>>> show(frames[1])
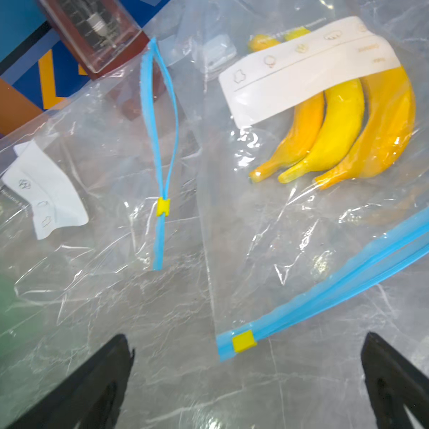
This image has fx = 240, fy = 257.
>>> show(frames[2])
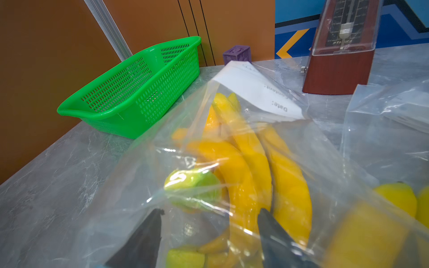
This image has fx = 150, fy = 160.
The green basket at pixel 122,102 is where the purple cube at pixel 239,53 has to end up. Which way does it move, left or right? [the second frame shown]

left

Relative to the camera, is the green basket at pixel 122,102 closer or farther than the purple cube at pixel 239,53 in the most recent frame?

closer

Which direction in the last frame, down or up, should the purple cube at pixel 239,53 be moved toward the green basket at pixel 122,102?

down

